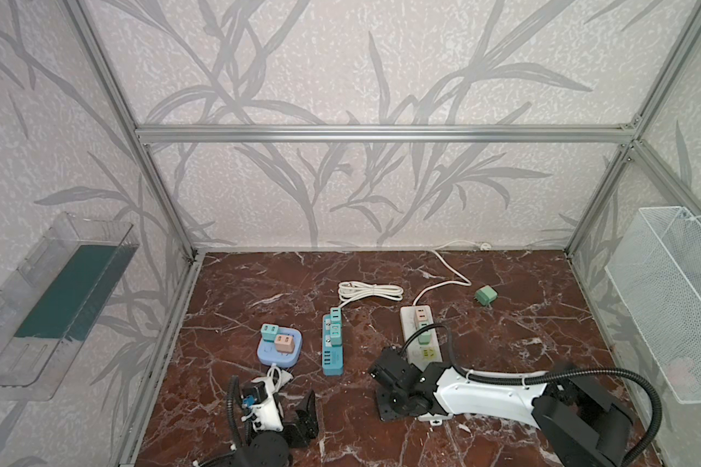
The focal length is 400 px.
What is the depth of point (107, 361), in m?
0.901
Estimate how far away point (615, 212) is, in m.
1.092
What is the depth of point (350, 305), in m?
1.114
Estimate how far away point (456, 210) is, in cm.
118.9
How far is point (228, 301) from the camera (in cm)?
113.2
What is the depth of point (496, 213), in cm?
120.5
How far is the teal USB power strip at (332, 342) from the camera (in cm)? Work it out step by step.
Opposite edges: (332, 308), (332, 375)
True size: about 16.4 cm
Apparent size = 375 - 308 = 67 px
Distance = focal length * true size / apparent size = 400 * 16.4 / 67 = 97.9 cm
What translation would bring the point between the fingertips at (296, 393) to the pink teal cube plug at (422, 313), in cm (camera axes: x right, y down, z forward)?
27.9, -14.2, 21.9
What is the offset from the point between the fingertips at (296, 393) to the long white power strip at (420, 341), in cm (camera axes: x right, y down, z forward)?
27.3, -7.3, 21.3
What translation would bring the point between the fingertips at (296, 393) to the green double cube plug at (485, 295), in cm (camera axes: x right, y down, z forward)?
46.8, -18.6, 32.3
